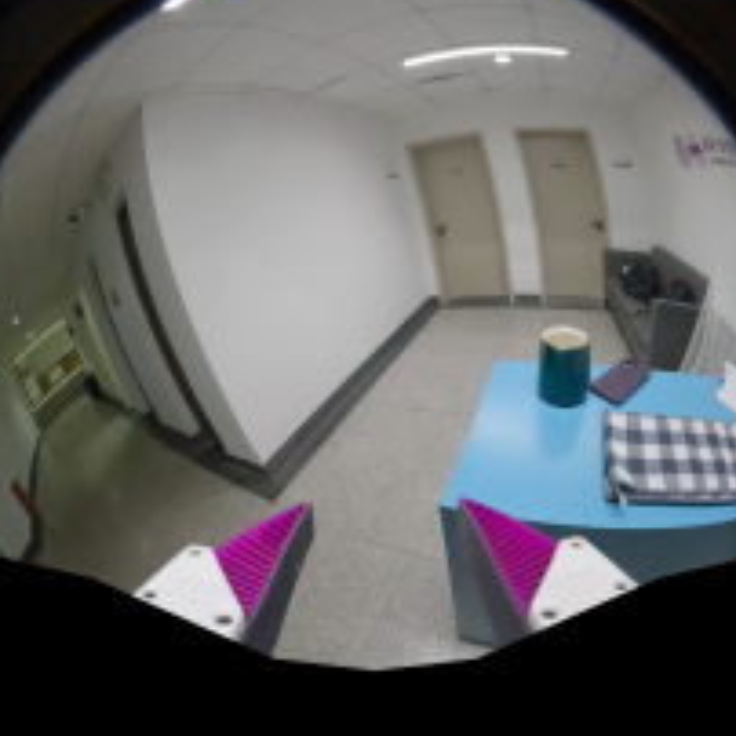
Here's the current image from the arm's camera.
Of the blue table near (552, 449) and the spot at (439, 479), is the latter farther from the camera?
Yes.
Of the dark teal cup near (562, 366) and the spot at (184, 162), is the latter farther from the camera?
Yes.
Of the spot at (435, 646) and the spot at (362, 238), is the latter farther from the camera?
Yes.
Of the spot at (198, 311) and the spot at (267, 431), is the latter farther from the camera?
Yes.
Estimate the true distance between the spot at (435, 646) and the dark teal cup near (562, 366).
Around 104cm.
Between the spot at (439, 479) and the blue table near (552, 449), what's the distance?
Around 120cm.
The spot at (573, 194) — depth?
Around 263cm.
